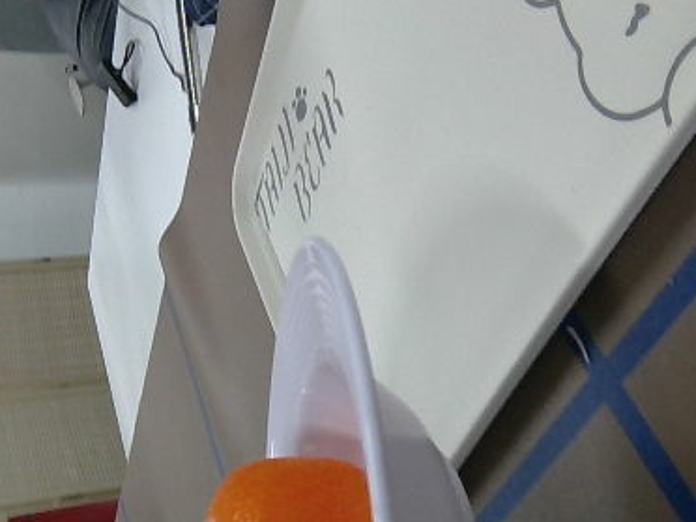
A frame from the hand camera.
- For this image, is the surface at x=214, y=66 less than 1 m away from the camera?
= yes
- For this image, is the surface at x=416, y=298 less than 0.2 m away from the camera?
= no
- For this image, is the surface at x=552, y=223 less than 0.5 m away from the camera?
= yes
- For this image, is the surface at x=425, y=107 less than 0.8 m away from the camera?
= yes
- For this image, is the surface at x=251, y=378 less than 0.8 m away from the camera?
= yes
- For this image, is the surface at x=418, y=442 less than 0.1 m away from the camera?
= no
